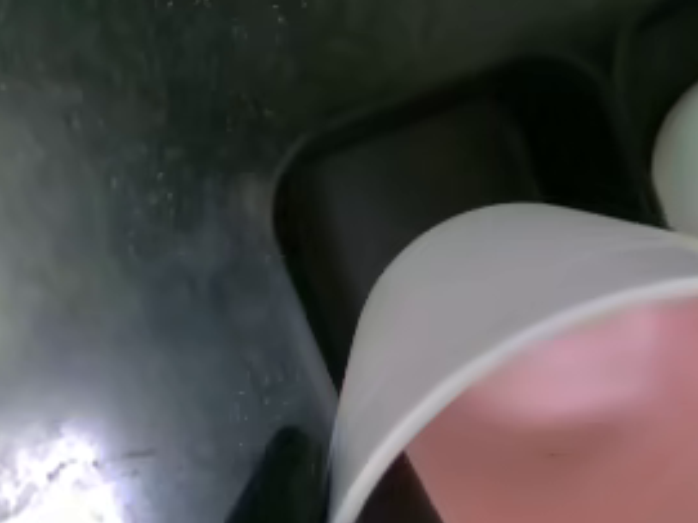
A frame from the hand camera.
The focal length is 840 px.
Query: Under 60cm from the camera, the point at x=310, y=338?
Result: yep
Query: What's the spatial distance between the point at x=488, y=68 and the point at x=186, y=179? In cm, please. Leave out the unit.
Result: 8.9
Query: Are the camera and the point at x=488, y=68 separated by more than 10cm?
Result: yep
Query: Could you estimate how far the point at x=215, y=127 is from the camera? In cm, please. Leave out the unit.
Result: 22.4
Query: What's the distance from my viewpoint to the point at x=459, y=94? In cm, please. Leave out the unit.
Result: 23.9
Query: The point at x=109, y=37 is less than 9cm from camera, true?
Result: nope
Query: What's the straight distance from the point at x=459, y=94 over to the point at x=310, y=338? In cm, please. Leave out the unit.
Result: 8.1
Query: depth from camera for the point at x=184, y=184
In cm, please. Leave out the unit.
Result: 22.3
